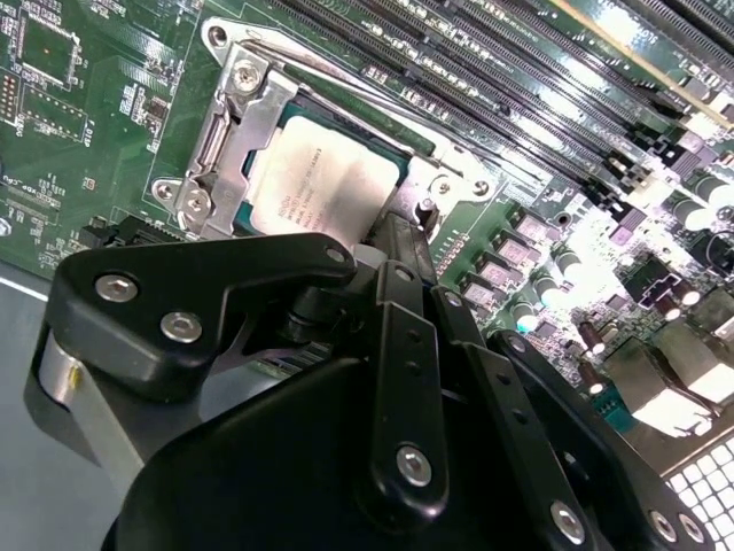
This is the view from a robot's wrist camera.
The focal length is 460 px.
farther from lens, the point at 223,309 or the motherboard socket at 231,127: the motherboard socket at 231,127
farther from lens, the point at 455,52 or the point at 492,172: the point at 492,172
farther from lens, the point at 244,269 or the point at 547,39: the point at 547,39
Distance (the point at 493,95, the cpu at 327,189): 5.9 cm
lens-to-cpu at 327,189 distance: 15.0 cm
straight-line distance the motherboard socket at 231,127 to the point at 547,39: 9.8 cm
